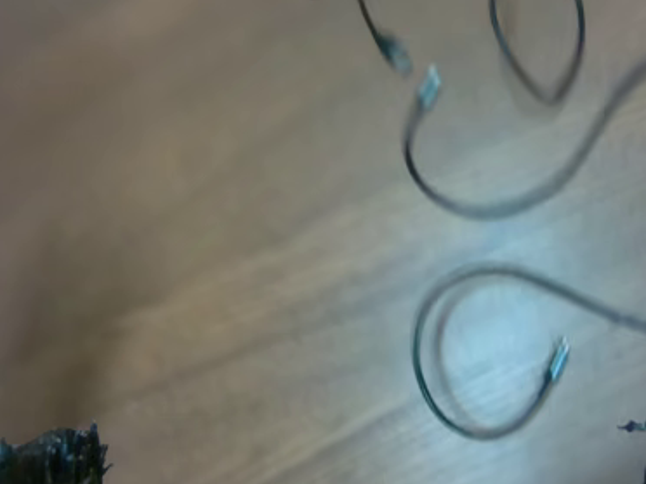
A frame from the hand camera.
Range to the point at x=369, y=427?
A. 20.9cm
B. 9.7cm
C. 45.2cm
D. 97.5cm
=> C. 45.2cm
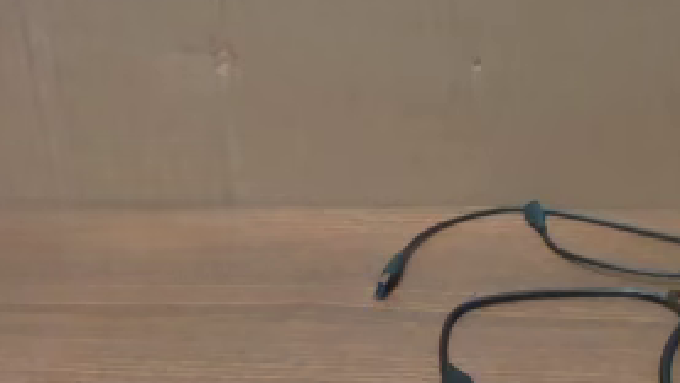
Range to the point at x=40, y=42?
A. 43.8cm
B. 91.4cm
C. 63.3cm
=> C. 63.3cm
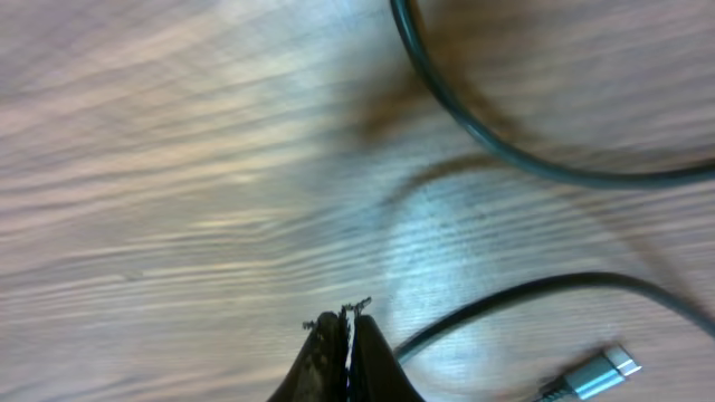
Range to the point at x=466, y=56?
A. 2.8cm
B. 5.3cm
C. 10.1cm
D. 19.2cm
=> C. 10.1cm
